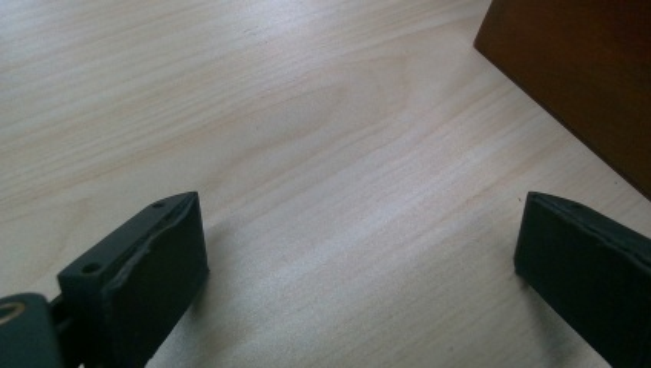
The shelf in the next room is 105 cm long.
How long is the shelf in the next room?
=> The shelf in the next room is 105 cm long.
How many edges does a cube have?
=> A cube has twelve edges.
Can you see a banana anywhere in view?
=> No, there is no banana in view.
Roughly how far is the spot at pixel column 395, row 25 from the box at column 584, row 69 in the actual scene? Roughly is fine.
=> about 0.07 m
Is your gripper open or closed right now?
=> My gripper is open.
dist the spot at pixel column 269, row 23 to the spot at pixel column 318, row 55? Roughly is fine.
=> about 0.03 m
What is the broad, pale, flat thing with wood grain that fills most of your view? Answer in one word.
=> Table
